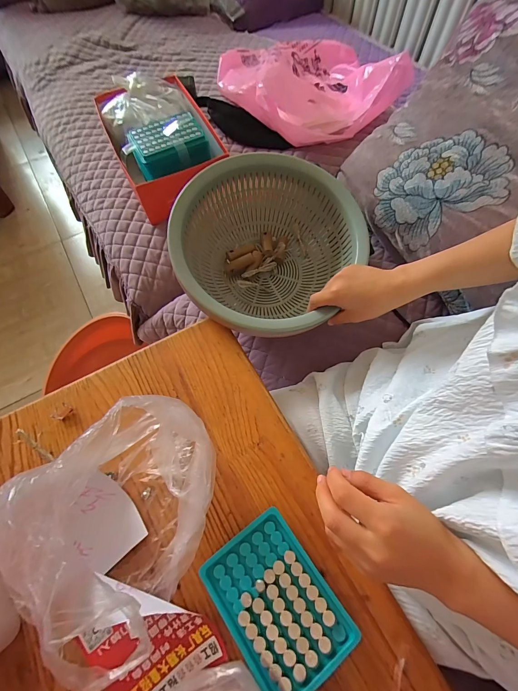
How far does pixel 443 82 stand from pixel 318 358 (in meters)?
0.545

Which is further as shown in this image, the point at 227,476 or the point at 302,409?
the point at 302,409

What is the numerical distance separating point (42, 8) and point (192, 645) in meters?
1.779

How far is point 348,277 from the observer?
0.390 m

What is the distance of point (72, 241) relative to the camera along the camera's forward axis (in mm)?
1228

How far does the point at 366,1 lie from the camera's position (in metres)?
1.258

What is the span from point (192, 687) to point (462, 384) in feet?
1.145

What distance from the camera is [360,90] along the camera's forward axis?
0.763 m

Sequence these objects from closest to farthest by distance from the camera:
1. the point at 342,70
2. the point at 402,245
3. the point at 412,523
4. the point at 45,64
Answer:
the point at 412,523, the point at 402,245, the point at 342,70, the point at 45,64

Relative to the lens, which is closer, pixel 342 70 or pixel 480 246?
pixel 480 246

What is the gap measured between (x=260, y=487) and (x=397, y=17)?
1.585 metres

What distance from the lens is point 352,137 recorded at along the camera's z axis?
743 mm

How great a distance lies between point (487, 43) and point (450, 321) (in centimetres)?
50.0

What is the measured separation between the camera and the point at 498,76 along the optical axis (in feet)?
1.618

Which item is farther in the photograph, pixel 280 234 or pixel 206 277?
pixel 280 234

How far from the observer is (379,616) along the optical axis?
0.991ft

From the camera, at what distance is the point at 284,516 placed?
0.338m

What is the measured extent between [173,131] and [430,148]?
0.450 m

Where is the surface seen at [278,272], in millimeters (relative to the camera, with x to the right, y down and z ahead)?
(35, -130, 556)

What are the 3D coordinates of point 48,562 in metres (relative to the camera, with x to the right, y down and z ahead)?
(-0.145, 0.149, 0.214)

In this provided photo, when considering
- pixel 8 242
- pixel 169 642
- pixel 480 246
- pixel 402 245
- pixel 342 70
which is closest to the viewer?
pixel 169 642

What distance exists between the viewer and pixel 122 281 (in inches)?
25.81

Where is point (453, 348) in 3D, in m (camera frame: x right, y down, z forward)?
(0.245, 0.004, 0.391)
